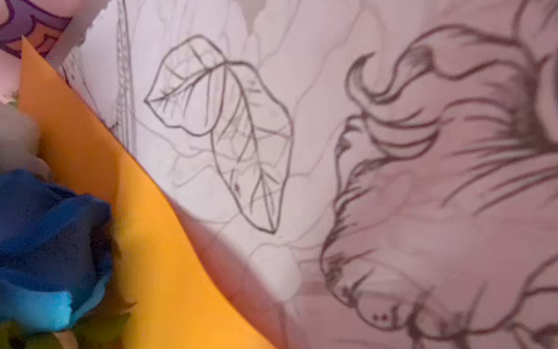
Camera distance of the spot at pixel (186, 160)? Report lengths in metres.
0.137 metres.

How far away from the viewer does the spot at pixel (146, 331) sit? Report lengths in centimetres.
15.4 centimetres.

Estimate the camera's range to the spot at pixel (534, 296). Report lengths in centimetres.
7.2 centimetres.

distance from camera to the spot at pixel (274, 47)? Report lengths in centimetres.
11.0 centimetres.

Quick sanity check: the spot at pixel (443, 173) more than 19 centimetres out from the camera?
No.

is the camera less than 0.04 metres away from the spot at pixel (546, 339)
No.

